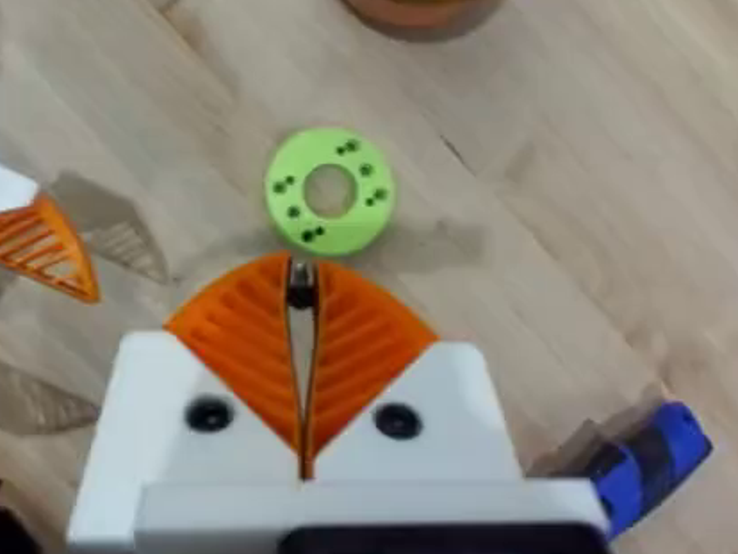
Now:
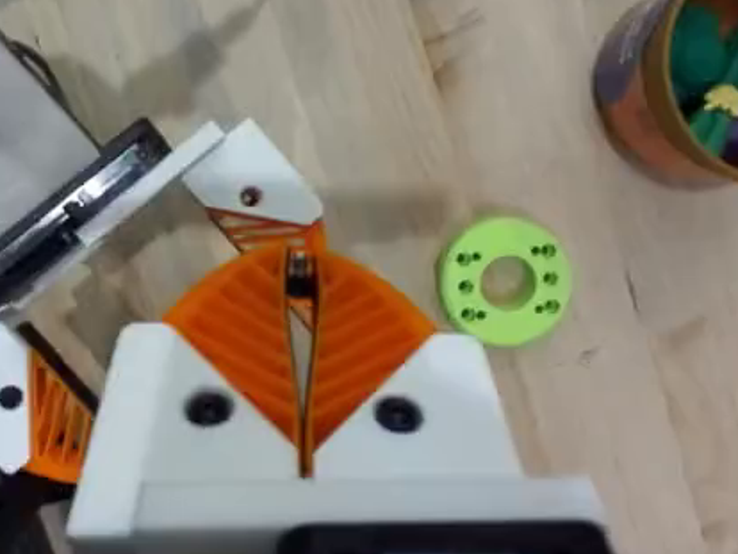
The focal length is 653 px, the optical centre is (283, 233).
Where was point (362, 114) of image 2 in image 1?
[136, 100]
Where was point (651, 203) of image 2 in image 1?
[432, 63]
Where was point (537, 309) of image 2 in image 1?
[368, 202]
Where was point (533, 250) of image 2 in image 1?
[339, 151]
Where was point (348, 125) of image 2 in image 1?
[127, 115]
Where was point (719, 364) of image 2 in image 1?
[565, 179]
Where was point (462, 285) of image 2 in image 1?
[291, 212]
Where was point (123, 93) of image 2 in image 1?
out of view
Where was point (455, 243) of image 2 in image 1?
[268, 176]
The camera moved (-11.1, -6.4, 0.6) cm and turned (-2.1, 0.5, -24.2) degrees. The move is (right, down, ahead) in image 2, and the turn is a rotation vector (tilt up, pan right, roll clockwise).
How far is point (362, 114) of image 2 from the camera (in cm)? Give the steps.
Same point in image 1: (136, 100)
Lens distortion: small
Corrected for the turn = (136, 100) rotated by (2.1, -0.5, 24.2) degrees = (202, 25)
Parallax in x = 202 − 362 = -160 px
Pixels from centre = 202 − 283 = -81 px
Depth = (focal length × move right − pixels from centre × move ahead) ÷ parallax = (653 × (-11.1) − (-81) × 0.6) ÷ (-160) = (-7248.3 − (-48.6)) ÷ (-160) = -7199.7 ÷ (-160) = 45.0 cm
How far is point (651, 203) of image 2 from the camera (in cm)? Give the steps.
Same point in image 1: (432, 63)
Lens distortion: small
Corrected for the turn = (432, 63) rotated by (2.1, -0.5, 24.2) degrees = (489, 114)
Parallax in x = 489 − 651 = -162 px
Pixels from centre = 489 − 283 = 206 px
Depth = (focal length × move right − pixels from centre × move ahead) ÷ parallax = (653 × (-11.1) − 206 × 0.6) ÷ (-162) = (-7248.3 − 123.6) ÷ (-162) = -7371.9 ÷ (-162) = 45.5 cm
